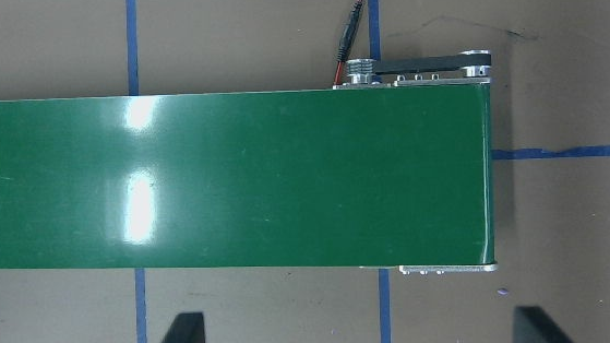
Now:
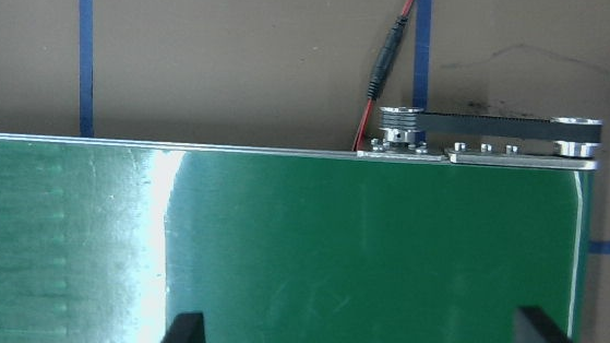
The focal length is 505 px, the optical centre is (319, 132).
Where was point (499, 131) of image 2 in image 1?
[425, 65]
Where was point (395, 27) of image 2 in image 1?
[353, 10]
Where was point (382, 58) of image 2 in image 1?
[346, 31]
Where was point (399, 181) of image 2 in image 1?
[361, 102]
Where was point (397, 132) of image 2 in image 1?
[360, 76]
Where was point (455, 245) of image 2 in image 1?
[402, 143]
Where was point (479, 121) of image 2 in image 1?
[413, 61]
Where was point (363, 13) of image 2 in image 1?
[331, 3]
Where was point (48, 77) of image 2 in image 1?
[104, 64]
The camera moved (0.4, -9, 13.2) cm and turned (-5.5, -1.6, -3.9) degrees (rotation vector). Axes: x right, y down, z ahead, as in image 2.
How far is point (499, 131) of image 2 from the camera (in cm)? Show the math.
Same point in image 1: (425, 65)
Lens distortion: small
With the camera's turn undone = (425, 65) rotated by (5.5, 1.6, 3.9) degrees = (448, 22)
Parallax in y = 22 − 131 = -109 px
Pixels from centre = 22 − 132 = -110 px
Depth = (focal length × move down − pixels from centre × move ahead) / parallax = (505 × (-9) − (-110) × 13.2) / (-109) = (-4545 − (-1452)) / (-109) = -3093 / (-109) = 28.4 cm
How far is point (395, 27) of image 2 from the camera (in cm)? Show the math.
Same point in image 1: (353, 10)
Lens distortion: small
With the camera's turn undone = (353, 10) rotated by (5.5, 1.6, 3.9) degrees = (379, -40)
Parallax in y = -40 − 27 = -67 px
Pixels from centre = -40 − 132 = -172 px
Depth = (focal length × move down − pixels from centre × move ahead) / parallax = (505 × (-9) − (-172) × 13.2) / (-67) = (-4545 − (-2270.4)) / (-67) = -2274.6 / (-67) = 33.9 cm
